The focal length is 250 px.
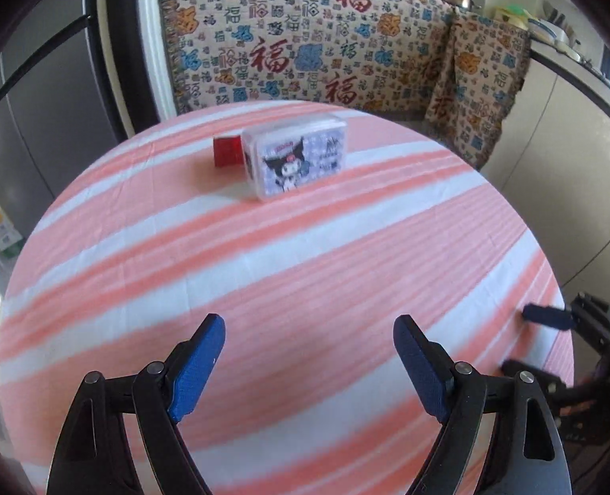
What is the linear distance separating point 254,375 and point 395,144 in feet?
1.021

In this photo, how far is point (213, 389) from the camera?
0.400 ft

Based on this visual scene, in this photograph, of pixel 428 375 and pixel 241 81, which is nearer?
pixel 428 375

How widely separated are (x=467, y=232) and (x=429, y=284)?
8.7 cm

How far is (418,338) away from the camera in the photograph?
0.088 metres

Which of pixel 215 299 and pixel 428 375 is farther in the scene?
pixel 215 299

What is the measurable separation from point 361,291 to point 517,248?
207mm

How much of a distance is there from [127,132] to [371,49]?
33.21 inches

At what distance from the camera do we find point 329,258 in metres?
0.182

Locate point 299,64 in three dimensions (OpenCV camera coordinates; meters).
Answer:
(-0.020, -0.578, 0.620)

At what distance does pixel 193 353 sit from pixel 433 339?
0.149 m

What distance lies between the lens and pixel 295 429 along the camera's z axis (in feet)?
0.366

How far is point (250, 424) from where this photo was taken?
11.1 cm

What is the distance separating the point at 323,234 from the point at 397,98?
2.959 feet

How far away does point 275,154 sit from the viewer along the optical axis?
0.181 metres

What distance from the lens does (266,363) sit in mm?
135

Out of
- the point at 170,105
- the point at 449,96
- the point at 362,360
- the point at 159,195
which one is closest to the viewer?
the point at 362,360

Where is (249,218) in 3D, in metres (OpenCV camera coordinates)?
(-0.046, -0.025, 0.202)

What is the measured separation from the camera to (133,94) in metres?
0.482

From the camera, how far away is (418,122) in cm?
91.1

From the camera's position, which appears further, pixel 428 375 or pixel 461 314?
pixel 461 314

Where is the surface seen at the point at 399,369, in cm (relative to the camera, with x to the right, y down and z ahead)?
(6.0, 7.7, 13.4)

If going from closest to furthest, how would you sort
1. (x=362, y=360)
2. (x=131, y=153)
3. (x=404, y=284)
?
(x=362, y=360)
(x=404, y=284)
(x=131, y=153)
